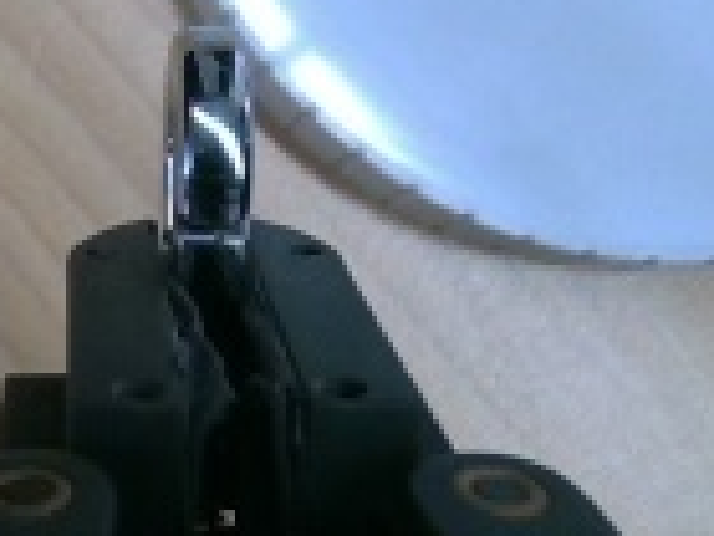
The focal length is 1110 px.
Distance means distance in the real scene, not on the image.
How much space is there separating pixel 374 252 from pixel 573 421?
44 millimetres

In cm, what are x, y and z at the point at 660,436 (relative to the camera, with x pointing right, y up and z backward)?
(4.9, -2.8, -20.4)

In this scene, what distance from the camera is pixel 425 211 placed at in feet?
0.621

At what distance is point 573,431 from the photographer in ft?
0.659

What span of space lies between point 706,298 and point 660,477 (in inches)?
1.24

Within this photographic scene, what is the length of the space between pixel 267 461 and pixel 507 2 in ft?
0.403

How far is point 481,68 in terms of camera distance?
7.32 inches

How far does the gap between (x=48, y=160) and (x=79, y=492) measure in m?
0.120

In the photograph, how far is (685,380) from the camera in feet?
0.675

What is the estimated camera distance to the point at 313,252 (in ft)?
0.364

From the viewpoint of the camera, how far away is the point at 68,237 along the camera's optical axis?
182 mm

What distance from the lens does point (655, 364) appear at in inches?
8.06

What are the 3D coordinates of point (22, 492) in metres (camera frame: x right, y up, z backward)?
(-0.022, -0.015, -0.072)

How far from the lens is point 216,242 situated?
10.0cm

